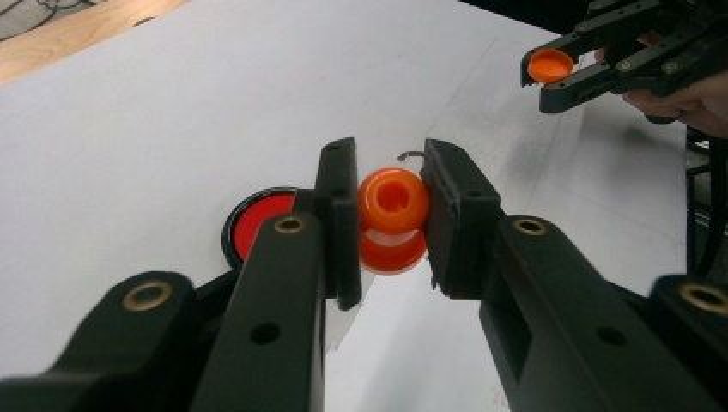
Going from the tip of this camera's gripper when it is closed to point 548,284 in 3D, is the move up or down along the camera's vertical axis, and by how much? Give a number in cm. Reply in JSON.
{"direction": "down", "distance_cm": 1.8}

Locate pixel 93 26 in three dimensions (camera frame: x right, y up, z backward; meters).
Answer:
(-0.276, 0.184, -0.377)

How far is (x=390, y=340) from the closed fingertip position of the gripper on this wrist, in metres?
0.119

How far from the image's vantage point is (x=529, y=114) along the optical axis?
0.333 m

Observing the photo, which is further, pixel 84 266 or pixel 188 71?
pixel 188 71

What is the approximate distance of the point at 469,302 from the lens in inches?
8.53

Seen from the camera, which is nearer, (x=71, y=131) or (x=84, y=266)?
(x=84, y=266)

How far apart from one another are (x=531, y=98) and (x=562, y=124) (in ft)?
0.127

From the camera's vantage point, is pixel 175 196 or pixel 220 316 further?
pixel 175 196

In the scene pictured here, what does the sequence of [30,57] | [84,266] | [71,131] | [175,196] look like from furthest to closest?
[30,57], [71,131], [175,196], [84,266]

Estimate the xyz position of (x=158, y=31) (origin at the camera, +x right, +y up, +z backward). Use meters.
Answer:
(-0.194, 0.165, -0.348)

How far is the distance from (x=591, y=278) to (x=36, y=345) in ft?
0.769

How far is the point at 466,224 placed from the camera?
0.273 feet

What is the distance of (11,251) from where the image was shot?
0.206m

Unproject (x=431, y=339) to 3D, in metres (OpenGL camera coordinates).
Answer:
(0.037, -0.072, -0.202)

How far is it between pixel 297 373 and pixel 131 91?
0.326 meters

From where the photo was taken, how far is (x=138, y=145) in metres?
0.263

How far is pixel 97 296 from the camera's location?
196 millimetres

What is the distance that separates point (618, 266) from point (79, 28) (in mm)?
522

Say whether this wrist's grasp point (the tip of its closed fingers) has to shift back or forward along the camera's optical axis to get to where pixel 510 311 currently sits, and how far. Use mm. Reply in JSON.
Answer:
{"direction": "back", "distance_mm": 30}

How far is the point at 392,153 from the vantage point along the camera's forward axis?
0.934 feet

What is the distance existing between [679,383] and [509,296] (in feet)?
0.108

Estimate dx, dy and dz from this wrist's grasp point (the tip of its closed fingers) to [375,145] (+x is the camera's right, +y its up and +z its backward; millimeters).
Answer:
(4, 43, -180)

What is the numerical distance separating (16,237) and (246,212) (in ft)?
0.423

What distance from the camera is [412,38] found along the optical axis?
0.391 meters

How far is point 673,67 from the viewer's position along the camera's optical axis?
0.213 meters

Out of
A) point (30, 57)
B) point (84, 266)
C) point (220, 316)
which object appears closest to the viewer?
point (220, 316)
